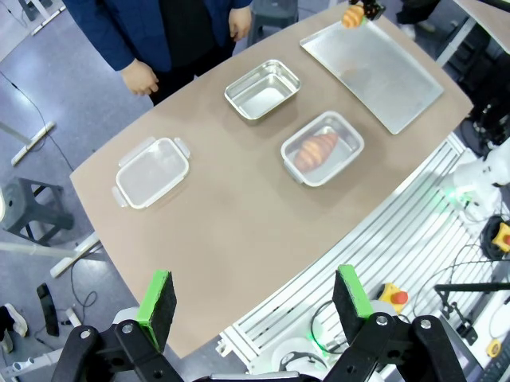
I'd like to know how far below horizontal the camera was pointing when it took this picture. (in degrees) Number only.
75
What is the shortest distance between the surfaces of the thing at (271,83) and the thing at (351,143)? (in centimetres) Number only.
11
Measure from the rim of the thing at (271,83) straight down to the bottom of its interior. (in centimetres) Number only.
5
